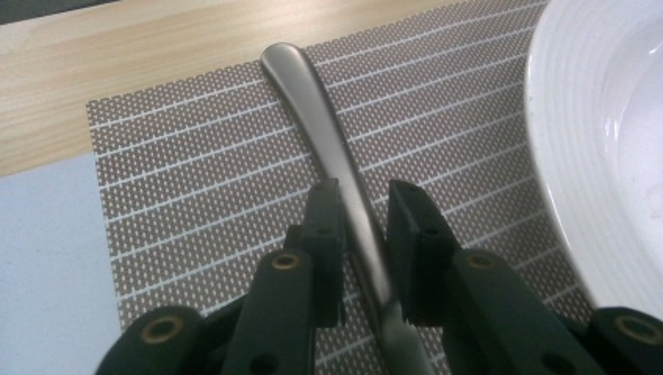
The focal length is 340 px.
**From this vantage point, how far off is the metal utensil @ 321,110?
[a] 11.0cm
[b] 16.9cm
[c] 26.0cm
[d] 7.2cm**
a

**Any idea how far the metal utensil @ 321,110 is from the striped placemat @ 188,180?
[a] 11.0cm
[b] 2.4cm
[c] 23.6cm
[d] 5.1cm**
d

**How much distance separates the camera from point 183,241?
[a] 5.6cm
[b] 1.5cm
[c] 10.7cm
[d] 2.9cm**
c

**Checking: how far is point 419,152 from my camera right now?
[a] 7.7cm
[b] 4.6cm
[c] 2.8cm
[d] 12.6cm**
d

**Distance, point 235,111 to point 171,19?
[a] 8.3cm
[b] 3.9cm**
a

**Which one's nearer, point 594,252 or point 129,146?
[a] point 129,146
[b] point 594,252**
b

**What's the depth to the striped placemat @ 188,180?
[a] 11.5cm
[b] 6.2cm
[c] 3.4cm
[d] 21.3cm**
a

